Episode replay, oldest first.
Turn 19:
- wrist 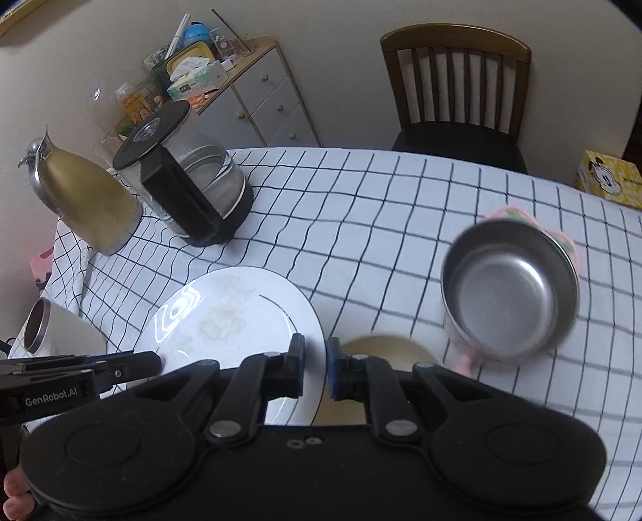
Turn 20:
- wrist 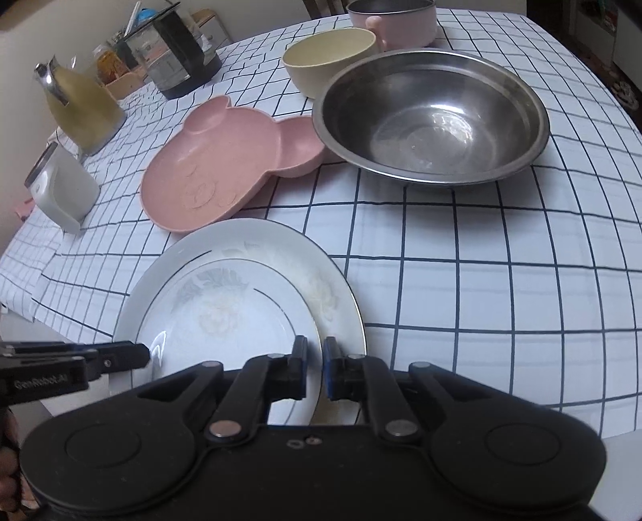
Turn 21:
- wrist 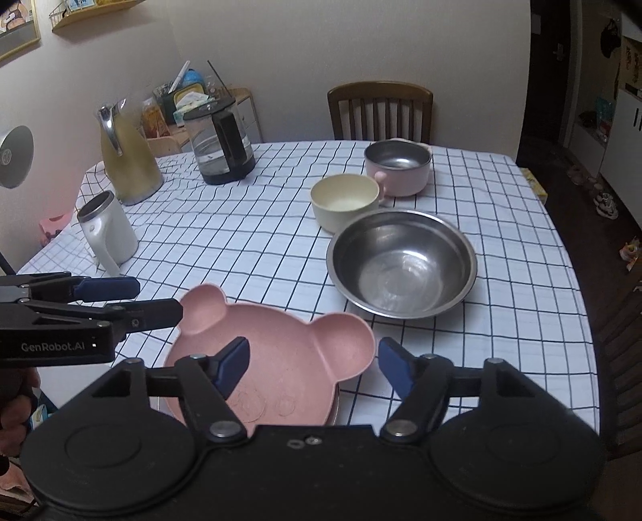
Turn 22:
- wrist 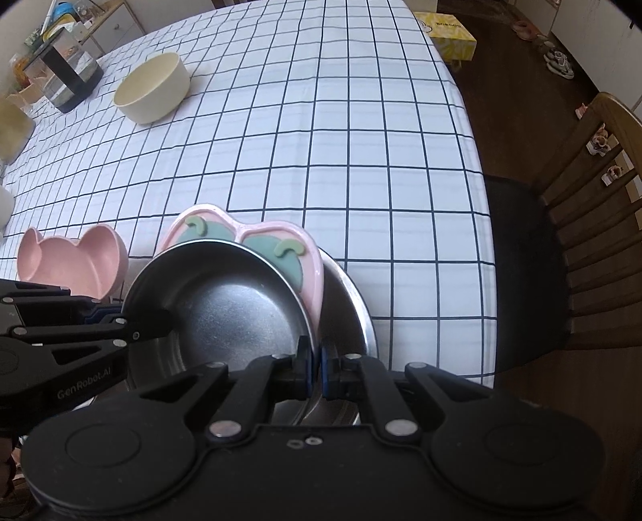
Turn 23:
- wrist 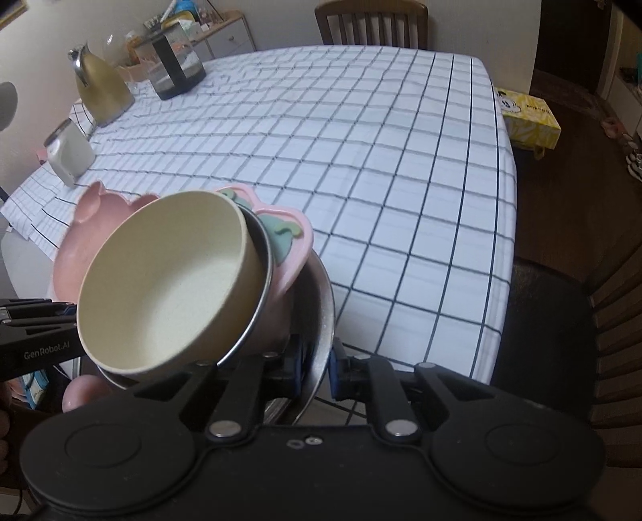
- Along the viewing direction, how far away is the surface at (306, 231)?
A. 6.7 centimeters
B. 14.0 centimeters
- B. 14.0 centimeters
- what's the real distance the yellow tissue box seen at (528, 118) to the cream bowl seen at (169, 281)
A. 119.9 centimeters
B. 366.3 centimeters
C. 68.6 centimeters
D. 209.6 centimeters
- A. 119.9 centimeters
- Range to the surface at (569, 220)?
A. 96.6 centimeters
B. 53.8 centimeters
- A. 96.6 centimeters
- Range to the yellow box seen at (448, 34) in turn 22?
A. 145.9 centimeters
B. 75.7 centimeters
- B. 75.7 centimeters
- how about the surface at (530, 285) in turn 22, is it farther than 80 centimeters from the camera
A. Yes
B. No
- B. No
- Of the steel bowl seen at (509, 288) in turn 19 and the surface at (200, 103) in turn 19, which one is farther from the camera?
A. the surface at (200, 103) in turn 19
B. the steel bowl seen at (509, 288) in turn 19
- A. the surface at (200, 103) in turn 19
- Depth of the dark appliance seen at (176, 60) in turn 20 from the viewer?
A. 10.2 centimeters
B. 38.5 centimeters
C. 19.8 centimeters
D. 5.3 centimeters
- B. 38.5 centimeters
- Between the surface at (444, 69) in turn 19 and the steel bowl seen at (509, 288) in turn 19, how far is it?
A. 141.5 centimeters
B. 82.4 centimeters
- B. 82.4 centimeters
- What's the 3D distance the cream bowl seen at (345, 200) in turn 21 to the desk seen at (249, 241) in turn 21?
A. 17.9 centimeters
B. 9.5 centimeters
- A. 17.9 centimeters
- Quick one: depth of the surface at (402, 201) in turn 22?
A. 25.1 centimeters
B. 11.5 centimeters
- A. 25.1 centimeters
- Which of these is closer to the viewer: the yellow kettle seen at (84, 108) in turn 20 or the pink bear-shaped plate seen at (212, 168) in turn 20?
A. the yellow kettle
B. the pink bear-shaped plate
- B. the pink bear-shaped plate
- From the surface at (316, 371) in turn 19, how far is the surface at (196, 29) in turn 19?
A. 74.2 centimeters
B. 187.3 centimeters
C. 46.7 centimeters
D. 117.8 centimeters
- D. 117.8 centimeters
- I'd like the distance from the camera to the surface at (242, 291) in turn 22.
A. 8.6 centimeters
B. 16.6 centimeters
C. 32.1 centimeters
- B. 16.6 centimeters
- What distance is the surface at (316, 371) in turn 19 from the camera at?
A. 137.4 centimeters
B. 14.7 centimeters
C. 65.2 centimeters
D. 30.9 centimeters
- B. 14.7 centimeters
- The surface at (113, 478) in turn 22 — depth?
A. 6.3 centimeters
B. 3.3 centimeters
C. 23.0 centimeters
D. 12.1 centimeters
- B. 3.3 centimeters
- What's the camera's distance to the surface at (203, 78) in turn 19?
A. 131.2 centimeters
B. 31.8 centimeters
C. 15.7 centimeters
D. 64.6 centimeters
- D. 64.6 centimeters
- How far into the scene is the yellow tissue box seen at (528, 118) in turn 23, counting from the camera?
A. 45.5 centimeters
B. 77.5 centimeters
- B. 77.5 centimeters
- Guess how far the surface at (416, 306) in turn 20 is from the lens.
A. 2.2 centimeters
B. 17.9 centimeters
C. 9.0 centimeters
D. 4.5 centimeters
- B. 17.9 centimeters
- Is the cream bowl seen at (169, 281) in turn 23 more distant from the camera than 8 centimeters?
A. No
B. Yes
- B. Yes
